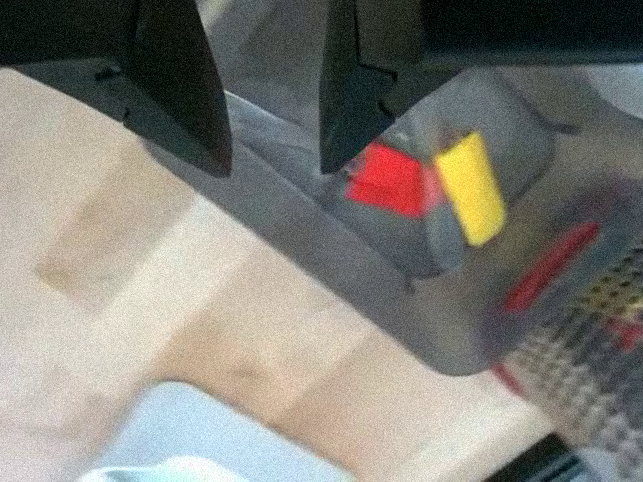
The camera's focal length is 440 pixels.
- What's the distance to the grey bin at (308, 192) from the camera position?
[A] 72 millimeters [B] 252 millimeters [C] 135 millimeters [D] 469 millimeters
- B
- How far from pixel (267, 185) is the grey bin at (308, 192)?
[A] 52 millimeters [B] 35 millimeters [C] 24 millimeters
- C
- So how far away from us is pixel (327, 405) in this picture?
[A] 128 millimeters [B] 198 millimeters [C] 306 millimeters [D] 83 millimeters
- C
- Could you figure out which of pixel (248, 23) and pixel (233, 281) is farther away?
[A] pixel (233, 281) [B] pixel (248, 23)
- A
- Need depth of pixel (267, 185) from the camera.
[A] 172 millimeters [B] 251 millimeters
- B
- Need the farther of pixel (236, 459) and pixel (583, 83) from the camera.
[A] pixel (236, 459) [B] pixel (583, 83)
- A
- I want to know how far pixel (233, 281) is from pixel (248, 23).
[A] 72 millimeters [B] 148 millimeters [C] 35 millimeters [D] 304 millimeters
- B
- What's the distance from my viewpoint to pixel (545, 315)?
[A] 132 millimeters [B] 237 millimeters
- B
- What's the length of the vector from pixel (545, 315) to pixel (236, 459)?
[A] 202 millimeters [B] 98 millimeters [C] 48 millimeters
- A
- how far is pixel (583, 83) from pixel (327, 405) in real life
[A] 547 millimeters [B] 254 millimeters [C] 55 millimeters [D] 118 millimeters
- B
